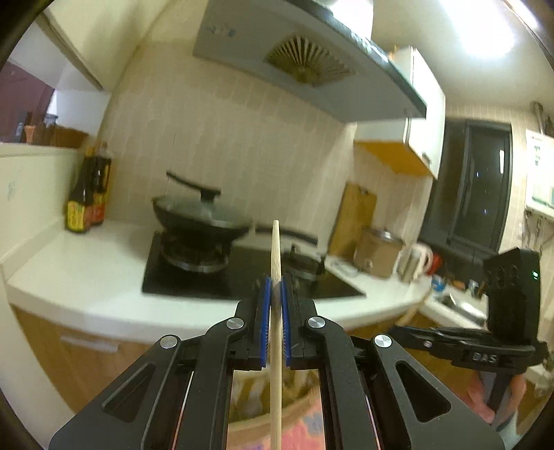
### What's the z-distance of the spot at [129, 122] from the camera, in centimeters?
62.7 centimeters

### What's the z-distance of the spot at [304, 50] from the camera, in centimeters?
55.2 centimeters

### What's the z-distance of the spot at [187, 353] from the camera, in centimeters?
6.6 centimeters

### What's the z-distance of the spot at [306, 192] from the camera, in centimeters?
109.4 centimeters

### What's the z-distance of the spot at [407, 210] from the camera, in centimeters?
130.3 centimeters

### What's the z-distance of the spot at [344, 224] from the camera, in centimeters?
122.8 centimeters

